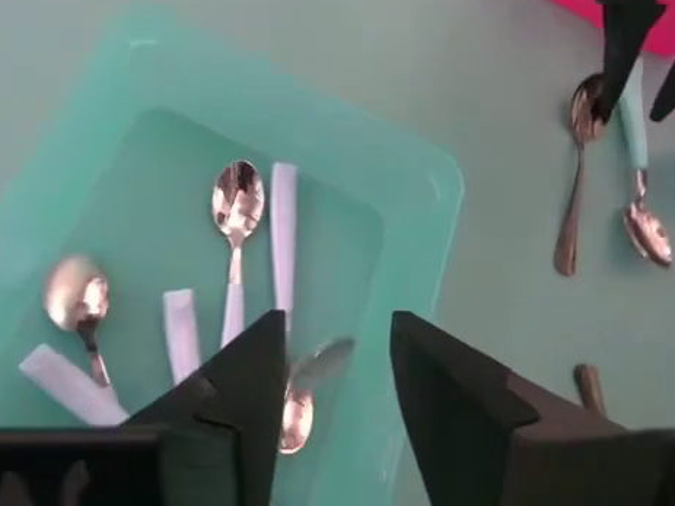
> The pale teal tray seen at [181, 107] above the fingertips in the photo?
Yes.
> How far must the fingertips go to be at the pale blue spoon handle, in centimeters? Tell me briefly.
My estimate: 40.2 centimeters.
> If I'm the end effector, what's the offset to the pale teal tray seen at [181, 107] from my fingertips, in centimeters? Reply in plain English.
7.9 centimeters to the left, 3.9 centimeters up and 19.3 centimeters forward in the gripper frame.
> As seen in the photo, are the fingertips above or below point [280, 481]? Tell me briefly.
In the photo, the fingertips are above point [280, 481].
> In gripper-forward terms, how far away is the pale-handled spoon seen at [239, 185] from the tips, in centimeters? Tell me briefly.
16.9 centimeters.
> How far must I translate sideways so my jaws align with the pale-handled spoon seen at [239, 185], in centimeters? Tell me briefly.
Just about 4.3 centimeters to the left.
